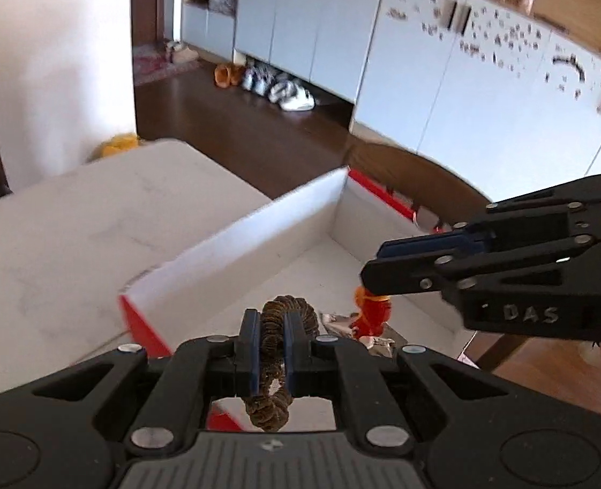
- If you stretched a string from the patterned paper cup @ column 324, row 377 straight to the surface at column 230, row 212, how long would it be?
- not in view
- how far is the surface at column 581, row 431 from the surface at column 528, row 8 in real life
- 1.998 m
